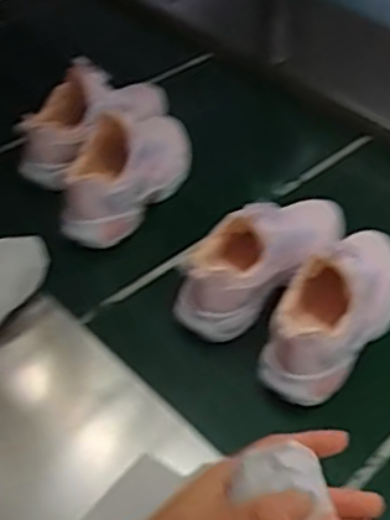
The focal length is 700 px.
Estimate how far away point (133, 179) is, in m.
0.796
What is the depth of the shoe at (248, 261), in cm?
73.5
